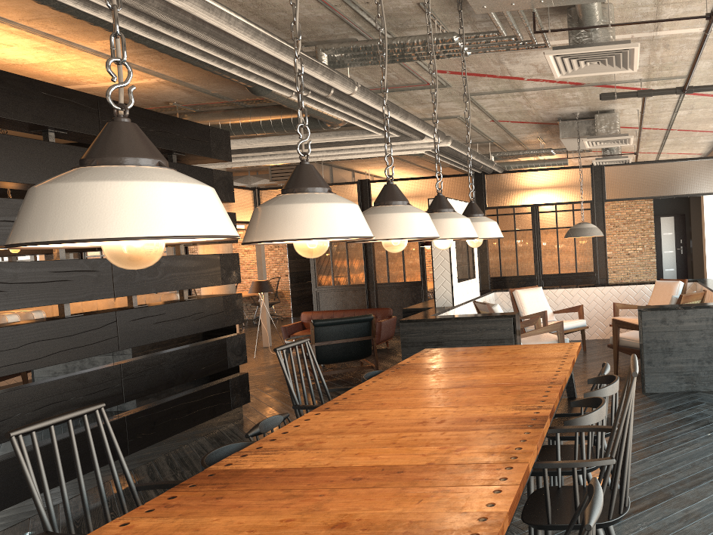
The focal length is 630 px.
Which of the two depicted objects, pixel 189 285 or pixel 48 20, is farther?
pixel 189 285

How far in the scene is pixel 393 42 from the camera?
433 cm

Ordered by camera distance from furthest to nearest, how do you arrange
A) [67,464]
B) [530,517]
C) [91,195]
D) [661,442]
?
1. [67,464]
2. [661,442]
3. [530,517]
4. [91,195]

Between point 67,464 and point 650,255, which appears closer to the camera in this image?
point 67,464

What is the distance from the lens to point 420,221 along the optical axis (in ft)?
8.09

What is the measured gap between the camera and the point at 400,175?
1366 cm

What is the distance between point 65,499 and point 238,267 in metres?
4.27

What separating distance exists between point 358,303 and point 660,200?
29.4 feet

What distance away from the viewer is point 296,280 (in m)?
17.5

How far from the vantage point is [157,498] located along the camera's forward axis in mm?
2257

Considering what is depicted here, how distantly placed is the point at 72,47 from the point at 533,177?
6546 mm

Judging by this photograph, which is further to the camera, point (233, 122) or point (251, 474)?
point (233, 122)

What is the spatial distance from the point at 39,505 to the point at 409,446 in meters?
1.12

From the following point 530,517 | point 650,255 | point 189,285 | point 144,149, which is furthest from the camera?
point 650,255

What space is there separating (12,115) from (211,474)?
3.21 meters

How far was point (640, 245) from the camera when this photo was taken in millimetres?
13600

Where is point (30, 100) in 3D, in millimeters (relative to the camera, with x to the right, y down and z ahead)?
(-1947, -1053, 4846)

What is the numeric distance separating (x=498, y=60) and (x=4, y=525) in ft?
15.2

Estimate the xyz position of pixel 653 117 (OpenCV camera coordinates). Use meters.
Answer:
(3.79, -2.01, 7.61)

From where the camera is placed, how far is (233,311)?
6579mm

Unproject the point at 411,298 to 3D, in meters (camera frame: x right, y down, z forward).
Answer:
(1.00, 0.58, 11.99)

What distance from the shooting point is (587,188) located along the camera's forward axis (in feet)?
31.5

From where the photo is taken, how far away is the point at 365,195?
11.1 metres
